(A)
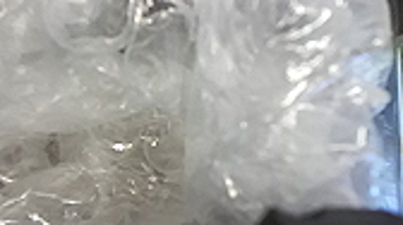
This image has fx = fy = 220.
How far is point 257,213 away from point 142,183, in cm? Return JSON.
{"result_cm": 11.9}

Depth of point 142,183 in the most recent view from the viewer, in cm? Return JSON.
{"result_cm": 18.7}

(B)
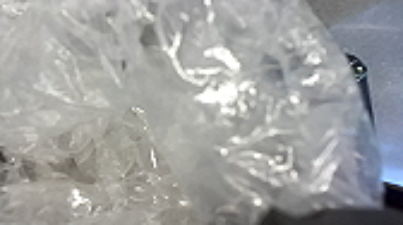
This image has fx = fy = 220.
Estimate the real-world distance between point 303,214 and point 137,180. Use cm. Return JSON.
{"result_cm": 12.9}

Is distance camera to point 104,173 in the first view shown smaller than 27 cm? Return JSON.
{"result": true}

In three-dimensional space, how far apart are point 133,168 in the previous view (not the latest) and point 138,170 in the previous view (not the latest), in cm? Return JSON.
{"result_cm": 0.5}

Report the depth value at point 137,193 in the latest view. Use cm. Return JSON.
{"result_cm": 16.4}

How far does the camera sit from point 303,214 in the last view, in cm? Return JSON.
{"result_cm": 6.9}

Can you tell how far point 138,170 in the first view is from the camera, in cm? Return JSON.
{"result_cm": 18.9}

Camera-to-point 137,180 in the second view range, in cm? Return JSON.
{"result_cm": 16.8}

